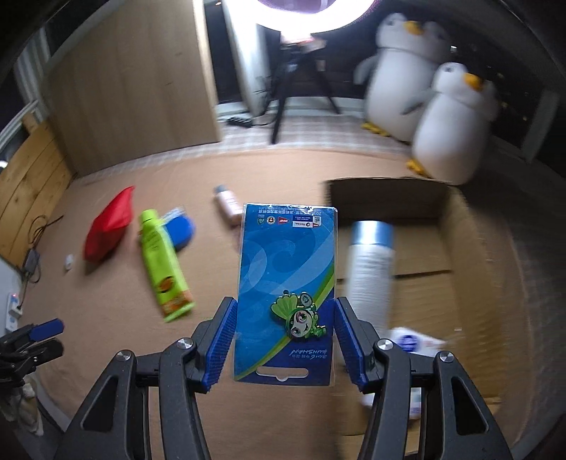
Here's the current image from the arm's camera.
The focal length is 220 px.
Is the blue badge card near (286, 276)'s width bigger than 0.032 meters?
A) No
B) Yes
B
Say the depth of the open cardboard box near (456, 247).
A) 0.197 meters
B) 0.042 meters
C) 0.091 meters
A
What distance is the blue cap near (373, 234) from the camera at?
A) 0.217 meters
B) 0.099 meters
A
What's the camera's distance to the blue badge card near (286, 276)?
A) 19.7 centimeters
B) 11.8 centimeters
B
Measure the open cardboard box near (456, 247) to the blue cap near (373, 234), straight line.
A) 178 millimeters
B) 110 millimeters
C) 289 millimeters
B
